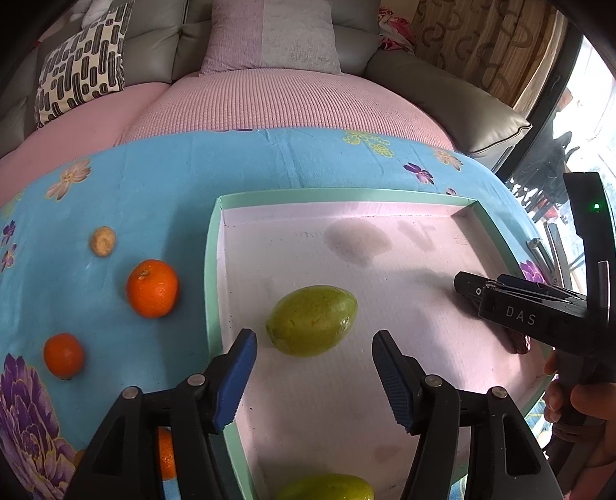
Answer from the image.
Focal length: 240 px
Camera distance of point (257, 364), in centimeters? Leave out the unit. 12.9
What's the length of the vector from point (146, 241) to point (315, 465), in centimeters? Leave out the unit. 20.4
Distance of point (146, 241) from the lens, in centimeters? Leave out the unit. 16.7
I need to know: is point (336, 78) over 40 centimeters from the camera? yep
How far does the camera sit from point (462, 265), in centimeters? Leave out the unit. 20.8
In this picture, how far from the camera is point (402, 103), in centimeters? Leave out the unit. 50.4
